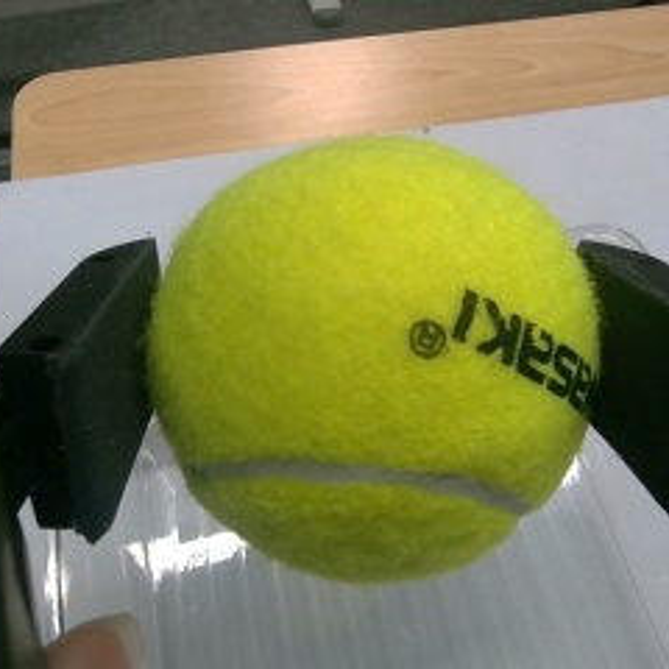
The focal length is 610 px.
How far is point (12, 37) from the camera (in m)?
1.358
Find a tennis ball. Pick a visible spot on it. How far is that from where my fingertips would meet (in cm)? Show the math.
Where the fingertips would meet: pixel (352, 308), depth ≈ 10.8 cm
Tennis ball: pixel (372, 341), depth ≈ 7.7 cm
Ahead = object depth − fingertip depth = 7.7 − 10.8 = -3.1 cm
Right of the fingertips ≈ 0.1 cm
Down from the fingertips ≈ 0.5 cm
Distance = √(ahead² + right² + down²) = √((-3.1)² + 0.1² + 0.5²) = 3.1 cm
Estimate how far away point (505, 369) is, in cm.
8.0
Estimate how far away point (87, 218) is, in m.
0.264
